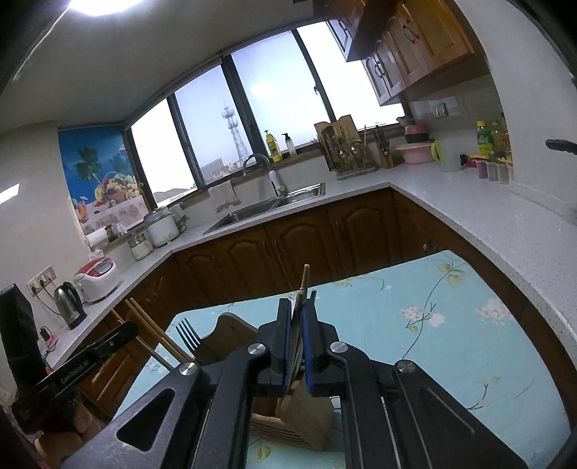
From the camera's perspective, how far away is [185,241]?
1.423 m

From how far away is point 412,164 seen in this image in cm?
125.5

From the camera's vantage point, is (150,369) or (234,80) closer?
(150,369)

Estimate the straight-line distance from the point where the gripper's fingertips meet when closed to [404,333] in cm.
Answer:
27.3

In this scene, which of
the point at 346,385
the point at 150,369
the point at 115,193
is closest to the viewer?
the point at 346,385

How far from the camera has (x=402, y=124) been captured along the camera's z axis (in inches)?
53.98

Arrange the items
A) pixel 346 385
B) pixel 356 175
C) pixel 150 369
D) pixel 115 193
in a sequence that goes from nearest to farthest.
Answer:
pixel 346 385, pixel 150 369, pixel 356 175, pixel 115 193

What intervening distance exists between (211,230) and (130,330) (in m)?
1.297

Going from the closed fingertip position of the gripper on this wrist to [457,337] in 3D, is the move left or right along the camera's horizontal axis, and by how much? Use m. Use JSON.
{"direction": "right", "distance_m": 0.250}

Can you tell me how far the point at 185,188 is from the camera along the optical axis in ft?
6.409

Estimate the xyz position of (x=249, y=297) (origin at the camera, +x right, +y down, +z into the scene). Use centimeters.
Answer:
(-28.9, 33.2, 144.6)

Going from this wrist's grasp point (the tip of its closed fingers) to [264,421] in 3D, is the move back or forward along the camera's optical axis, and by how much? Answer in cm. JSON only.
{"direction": "forward", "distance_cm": 2.6}

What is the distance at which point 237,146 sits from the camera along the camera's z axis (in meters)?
1.762

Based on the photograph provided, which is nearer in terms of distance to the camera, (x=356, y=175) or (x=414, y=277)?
(x=414, y=277)

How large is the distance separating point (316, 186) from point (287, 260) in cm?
57.4

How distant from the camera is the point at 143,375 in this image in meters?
0.381

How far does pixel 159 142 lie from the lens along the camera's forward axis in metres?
1.788

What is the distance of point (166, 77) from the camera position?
1359 mm

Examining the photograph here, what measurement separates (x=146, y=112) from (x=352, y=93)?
6.635 ft

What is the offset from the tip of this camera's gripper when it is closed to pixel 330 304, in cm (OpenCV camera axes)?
(7.7, 8.1, 31.7)

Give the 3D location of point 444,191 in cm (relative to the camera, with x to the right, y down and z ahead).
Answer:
(54.8, -20.6, 65.0)

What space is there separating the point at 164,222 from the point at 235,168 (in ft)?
2.541

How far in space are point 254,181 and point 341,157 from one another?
0.714 metres

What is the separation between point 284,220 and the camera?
120.0cm

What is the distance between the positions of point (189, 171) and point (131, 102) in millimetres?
1058

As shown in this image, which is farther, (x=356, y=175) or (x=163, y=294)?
(x=356, y=175)

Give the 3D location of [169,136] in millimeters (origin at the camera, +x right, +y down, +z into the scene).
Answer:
(-1225, -1102, 1761)
